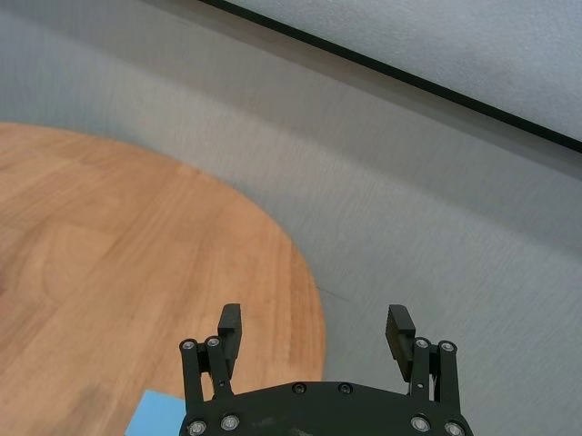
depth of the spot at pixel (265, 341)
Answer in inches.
12.9 inches

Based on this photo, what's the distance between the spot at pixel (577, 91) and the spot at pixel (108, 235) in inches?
21.5 inches

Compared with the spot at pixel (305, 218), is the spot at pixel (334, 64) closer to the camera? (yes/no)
yes

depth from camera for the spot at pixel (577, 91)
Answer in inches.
15.9 inches

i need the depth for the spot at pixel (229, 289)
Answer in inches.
14.6 inches

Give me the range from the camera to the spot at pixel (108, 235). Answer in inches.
15.0 inches

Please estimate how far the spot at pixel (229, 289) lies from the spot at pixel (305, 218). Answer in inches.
9.2 inches

